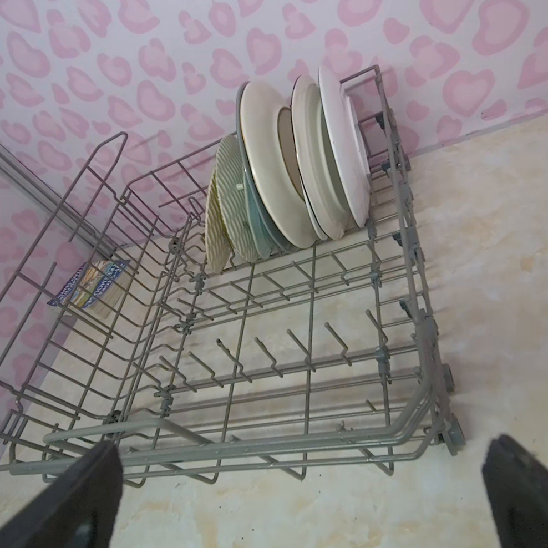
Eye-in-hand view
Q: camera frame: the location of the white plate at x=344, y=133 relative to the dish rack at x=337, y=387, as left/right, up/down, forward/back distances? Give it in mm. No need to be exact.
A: 6 mm right, 268 mm up, 15 mm back
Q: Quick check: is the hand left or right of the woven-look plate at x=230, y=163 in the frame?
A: right
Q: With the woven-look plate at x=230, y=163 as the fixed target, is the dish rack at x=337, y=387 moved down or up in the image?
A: up
